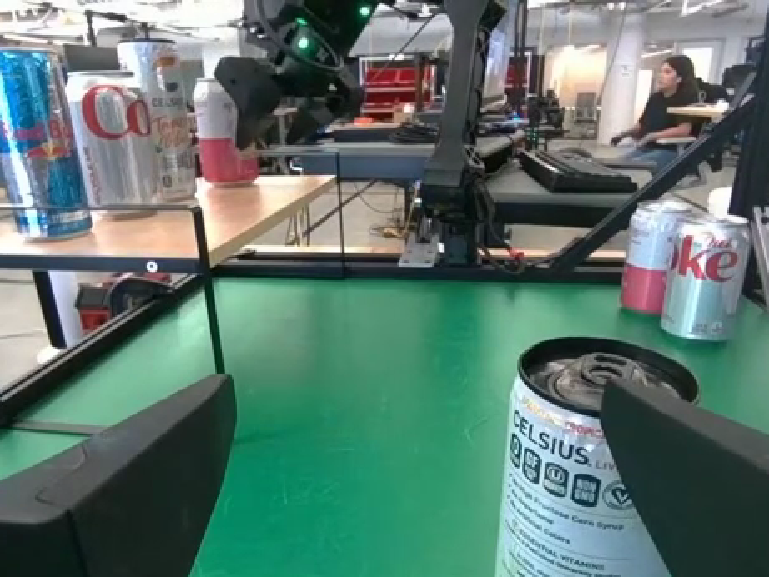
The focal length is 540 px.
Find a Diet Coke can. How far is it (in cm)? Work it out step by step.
Location: (709, 259)
Edge pixels: (695, 337), (716, 219)
Span in pixels = √((716 − 695)² + (337 − 219)²) = 120 px
Actual span ≈ 11.8 cm
Depth = focal length × actual span / span in pixels = 540 × 11.8 / 120 = 53.1 cm
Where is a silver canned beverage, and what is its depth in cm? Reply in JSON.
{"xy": [109, 109], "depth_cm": 44.0}
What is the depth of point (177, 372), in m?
0.509
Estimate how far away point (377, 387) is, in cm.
47.8
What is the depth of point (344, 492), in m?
0.352
